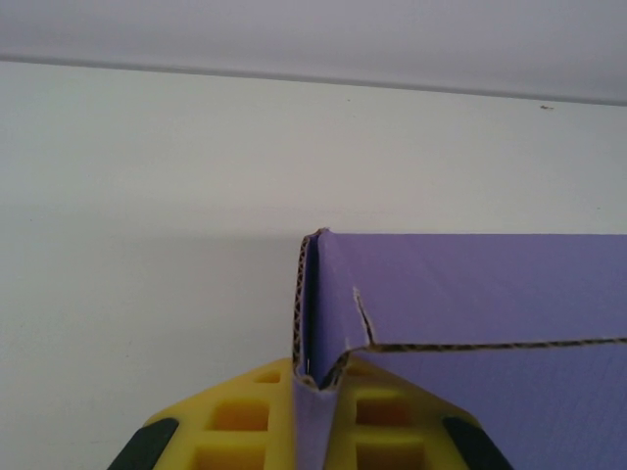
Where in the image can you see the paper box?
(470, 294)

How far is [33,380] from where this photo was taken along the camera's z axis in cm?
20.2

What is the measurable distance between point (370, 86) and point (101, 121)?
316 mm

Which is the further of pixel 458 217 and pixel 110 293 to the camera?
pixel 458 217

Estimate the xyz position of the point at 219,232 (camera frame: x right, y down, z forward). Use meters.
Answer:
(-0.066, -0.002, 0.282)

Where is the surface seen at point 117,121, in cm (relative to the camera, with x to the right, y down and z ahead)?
(-17.2, -10.1, 34.1)

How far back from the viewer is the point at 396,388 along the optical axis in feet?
0.245

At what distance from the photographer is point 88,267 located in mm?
248

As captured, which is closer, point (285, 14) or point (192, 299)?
point (192, 299)

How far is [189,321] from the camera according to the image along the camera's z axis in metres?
0.236

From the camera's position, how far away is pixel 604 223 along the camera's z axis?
1.161ft

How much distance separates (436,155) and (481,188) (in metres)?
0.055

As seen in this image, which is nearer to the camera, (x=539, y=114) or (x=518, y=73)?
(x=539, y=114)

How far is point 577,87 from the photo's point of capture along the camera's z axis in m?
0.557

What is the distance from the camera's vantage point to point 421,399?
71 millimetres

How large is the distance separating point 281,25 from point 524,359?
454 millimetres

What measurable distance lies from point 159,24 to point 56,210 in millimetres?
272

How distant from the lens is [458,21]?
471 millimetres
